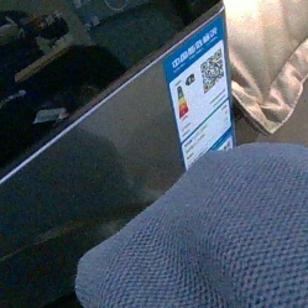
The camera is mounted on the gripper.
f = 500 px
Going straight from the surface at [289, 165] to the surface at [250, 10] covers 17.0 inches.
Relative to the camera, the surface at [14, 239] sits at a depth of 10.8 inches.
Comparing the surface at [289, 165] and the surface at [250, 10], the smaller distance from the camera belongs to the surface at [289, 165].
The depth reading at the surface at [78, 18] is 10.2 inches.
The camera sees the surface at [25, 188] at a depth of 10.4 inches.
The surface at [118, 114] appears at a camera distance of 11.8 inches.
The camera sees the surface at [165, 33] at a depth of 12.2 inches.
